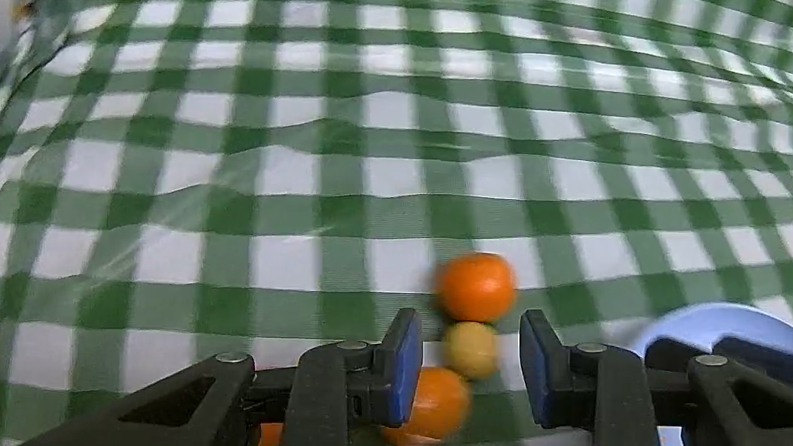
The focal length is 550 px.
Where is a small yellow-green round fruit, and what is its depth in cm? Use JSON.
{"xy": [470, 344], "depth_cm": 25.3}
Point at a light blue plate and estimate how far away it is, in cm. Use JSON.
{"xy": [704, 324], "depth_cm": 28.5}
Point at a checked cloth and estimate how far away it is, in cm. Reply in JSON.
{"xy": [638, 0], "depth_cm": 50.6}
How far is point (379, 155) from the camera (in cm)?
33.3
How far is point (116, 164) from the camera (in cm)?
26.9
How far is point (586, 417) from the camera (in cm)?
9.7
